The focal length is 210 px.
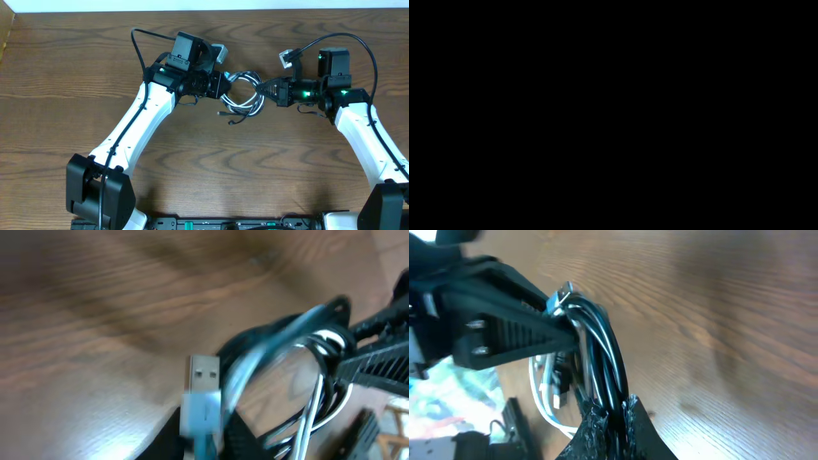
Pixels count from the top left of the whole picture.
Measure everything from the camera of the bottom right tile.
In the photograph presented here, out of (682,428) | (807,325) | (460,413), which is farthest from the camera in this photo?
(460,413)

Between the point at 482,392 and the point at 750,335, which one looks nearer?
the point at 750,335

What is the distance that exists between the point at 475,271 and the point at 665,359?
0.822ft

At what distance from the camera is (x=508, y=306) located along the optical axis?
0.132 m

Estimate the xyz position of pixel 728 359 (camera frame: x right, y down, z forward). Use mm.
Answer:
(139, 19, 245)

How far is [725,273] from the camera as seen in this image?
0.278 meters

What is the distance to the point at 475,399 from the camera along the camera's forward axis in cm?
96.0

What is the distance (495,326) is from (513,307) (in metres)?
0.019

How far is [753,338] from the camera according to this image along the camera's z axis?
23.3 centimetres

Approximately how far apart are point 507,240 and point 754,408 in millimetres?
912

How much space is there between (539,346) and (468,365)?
0.050m

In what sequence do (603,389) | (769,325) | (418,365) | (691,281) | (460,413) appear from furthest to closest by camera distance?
(460,413)
(691,281)
(769,325)
(418,365)
(603,389)

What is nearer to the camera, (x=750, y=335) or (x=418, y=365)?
(x=418, y=365)

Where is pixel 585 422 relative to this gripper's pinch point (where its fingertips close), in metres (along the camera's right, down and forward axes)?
(-0.009, -0.008, -0.023)

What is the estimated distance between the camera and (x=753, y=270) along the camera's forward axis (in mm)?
253

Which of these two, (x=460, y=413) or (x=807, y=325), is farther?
(x=460, y=413)

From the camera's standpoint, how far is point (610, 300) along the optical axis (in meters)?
0.441

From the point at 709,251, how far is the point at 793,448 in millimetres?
261

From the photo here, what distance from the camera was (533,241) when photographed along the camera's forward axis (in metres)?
0.832

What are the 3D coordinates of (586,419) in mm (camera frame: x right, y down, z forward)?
(-9, 27, 73)

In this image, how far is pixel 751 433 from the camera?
8.28 inches

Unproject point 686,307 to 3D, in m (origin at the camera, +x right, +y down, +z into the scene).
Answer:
(0.110, -0.054, 0.306)

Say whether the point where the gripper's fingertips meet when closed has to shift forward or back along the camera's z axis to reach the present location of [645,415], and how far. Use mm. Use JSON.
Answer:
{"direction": "back", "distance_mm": 19}

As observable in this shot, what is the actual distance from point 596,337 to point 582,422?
0.046 metres

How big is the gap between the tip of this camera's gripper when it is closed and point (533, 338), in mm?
84

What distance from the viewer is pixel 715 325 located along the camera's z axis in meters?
0.268

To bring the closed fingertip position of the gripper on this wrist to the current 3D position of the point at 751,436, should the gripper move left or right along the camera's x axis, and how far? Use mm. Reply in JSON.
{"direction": "right", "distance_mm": 143}
